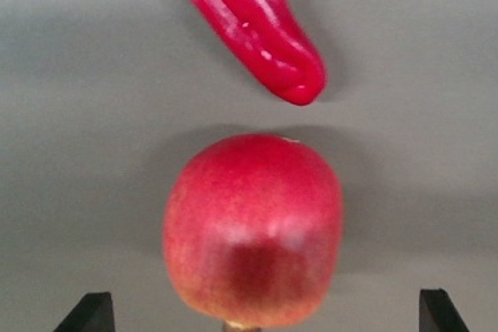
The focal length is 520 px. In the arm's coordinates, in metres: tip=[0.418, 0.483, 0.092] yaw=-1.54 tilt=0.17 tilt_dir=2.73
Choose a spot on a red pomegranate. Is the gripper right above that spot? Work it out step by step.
Red pomegranate: pixel (253, 230)
Spot straight below the gripper: (278, 248)
Error right in the image ~ -0.010 m
Error up in the image ~ 0.006 m
Image right, in the arm's axes = (cos(yaw), sin(yaw)) = (cos(-1.54), sin(-1.54)) = (0.031, -1.000)
Image up, in the arm's axes = (-sin(yaw), cos(yaw)) = (1.000, 0.031)
Move = error right * image right + error up * image up = -0.010 * (0.031, -1.000) + 0.006 * (1.000, 0.031) = (0.006, 0.010) m
New position = tip + move = (0.418, 0.483) + (0.006, 0.010) = (0.424, 0.493) m
Distance to move = sqrt(0.006**2 + 0.010**2) = 0.012 m
Lined up (within 0.02 m)? 0.012 < 0.02, so yes
